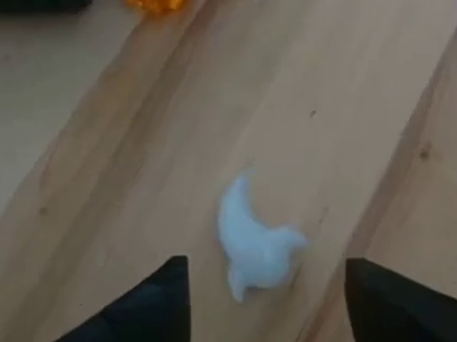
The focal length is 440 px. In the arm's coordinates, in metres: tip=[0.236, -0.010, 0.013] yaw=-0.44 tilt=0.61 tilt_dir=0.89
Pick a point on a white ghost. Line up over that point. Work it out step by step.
White ghost: at (259, 247)
Where the gripper would land: (259, 288)
Error right in the picture ≈ 0.000 m
Error up in the picture ≈ 0.012 m
Picture right, in the arm's axes = (cos(yaw), sin(yaw)) = (cos(-0.44), sin(-0.44)) = (0.905, -0.426)
Picture up, in the arm's axes = (-sin(yaw), cos(yaw)) = (0.426, 0.905)
Move = error right × picture right + error up × picture up = 0.000 × (0.905, -0.426) + 0.012 × (0.426, 0.905) = (0.005, 0.011) m
New position = tip + move = (0.236, -0.010) + (0.005, 0.011) = (0.241, 0.001) m
Length of the move = √(0.005² + 0.011²) = 0.012 m
Lined up before the move (within 0.02 m)? 0.012 < 0.02, so yes
